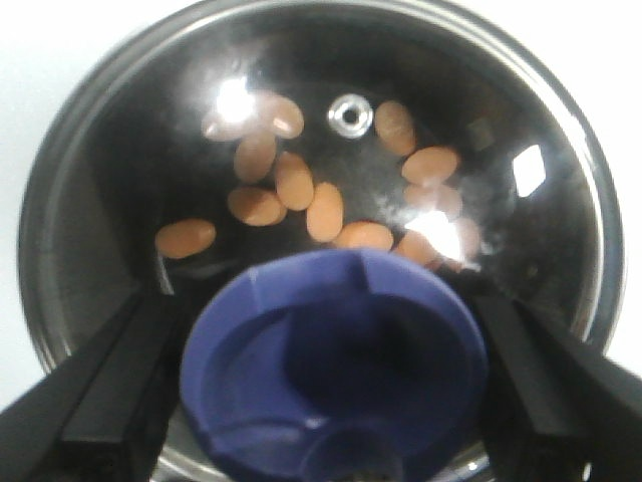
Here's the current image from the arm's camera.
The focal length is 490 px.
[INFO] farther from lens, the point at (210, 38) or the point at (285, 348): The point at (210, 38)
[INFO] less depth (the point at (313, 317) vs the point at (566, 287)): The point at (313, 317)
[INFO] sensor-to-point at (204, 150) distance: 21.4 cm
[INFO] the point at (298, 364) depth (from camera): 9.8 cm
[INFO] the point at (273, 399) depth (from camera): 9.7 cm
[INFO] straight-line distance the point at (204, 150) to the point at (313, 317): 13.7 cm
